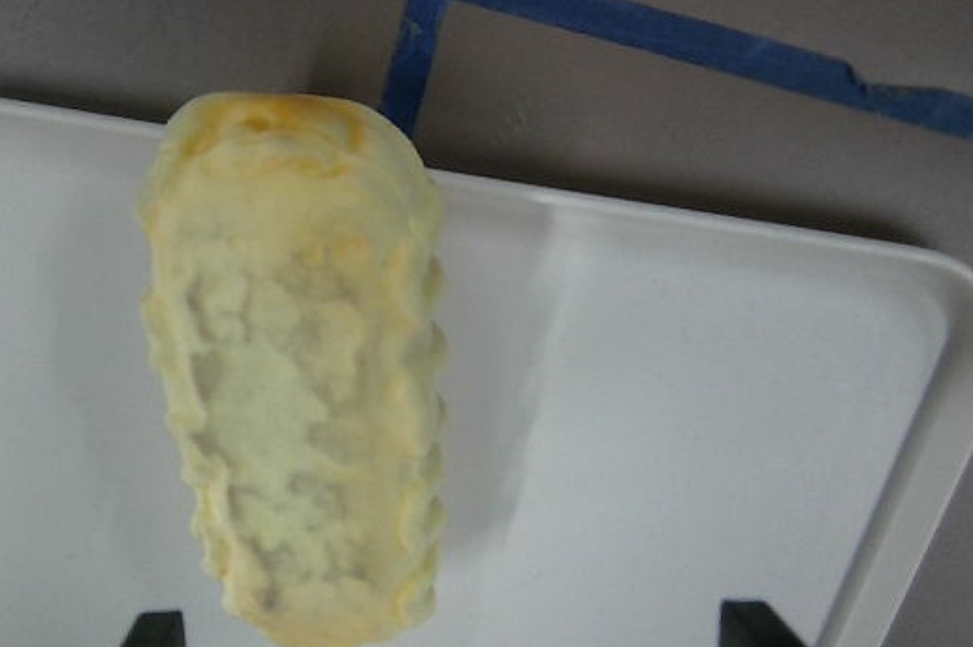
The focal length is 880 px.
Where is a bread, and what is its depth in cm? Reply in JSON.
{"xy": [292, 209], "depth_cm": 17.4}
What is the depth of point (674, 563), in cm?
26.0
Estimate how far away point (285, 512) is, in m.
0.208
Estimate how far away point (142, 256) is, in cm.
23.1
